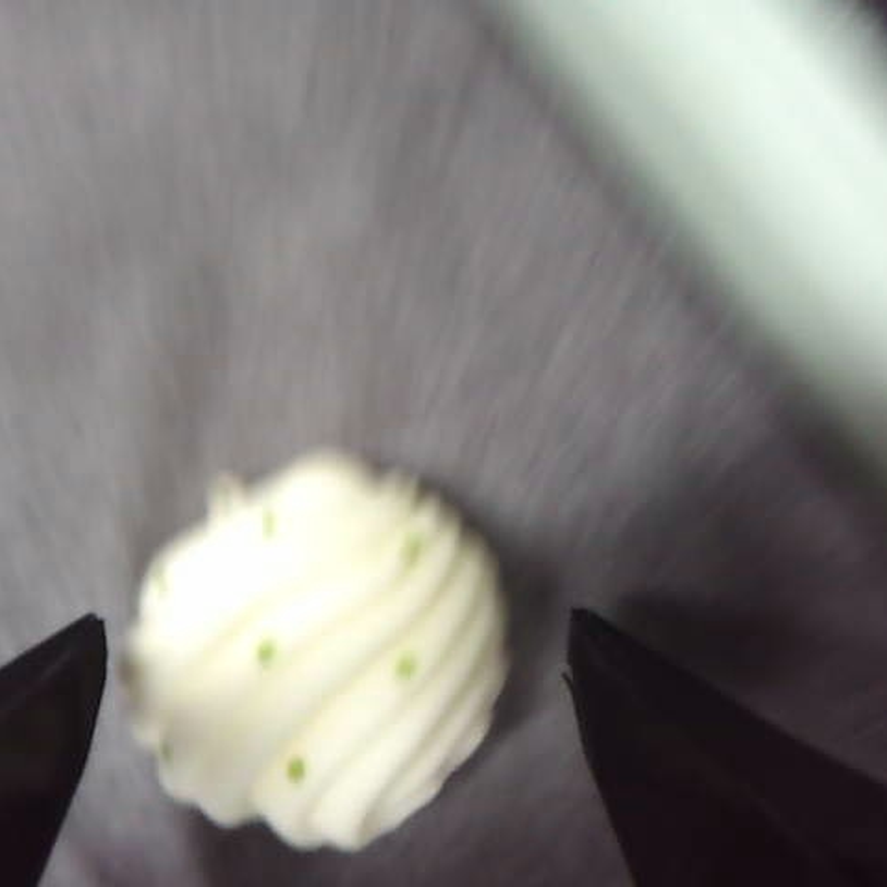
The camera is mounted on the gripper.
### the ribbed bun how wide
about 0.053 m

